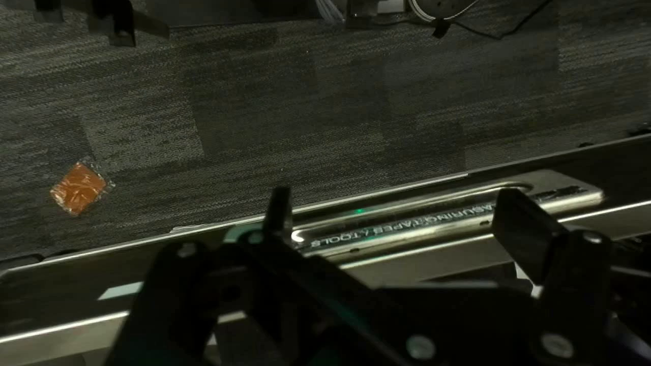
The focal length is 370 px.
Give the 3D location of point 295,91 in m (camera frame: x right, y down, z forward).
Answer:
(-0.082, -0.244, 0.973)

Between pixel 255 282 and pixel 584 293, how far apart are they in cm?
8.5

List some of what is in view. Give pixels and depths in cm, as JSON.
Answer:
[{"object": "orange packet", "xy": [79, 188], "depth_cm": 101.3}]

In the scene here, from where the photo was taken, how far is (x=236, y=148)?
1005 millimetres

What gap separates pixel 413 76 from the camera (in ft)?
3.194

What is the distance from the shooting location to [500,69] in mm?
975

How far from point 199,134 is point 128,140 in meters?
0.186

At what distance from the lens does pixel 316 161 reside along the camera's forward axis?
1024mm

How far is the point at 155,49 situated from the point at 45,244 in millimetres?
636

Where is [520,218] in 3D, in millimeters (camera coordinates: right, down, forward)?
(72, 13, 140)

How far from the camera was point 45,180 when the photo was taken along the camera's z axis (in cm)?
100.7

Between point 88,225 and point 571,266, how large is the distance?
3.926ft

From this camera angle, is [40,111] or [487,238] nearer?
[487,238]

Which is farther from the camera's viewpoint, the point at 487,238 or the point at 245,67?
the point at 245,67

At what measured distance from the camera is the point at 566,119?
1.010m

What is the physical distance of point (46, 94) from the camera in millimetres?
953

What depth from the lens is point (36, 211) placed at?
1.027 m

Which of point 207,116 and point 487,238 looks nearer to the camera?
point 487,238
